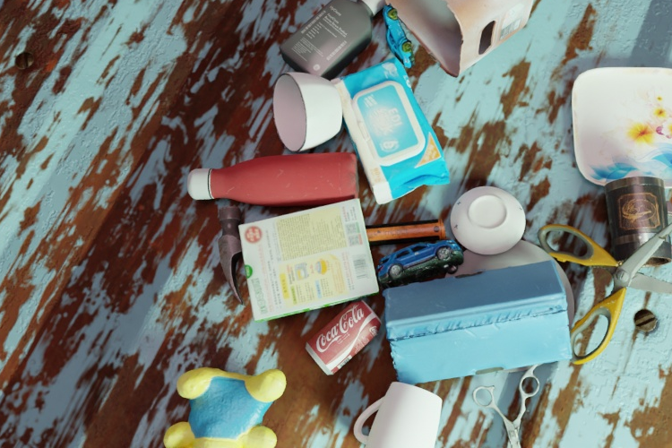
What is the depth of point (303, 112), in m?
1.14
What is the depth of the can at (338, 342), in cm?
108.0
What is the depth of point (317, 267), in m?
1.08
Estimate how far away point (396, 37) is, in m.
1.23
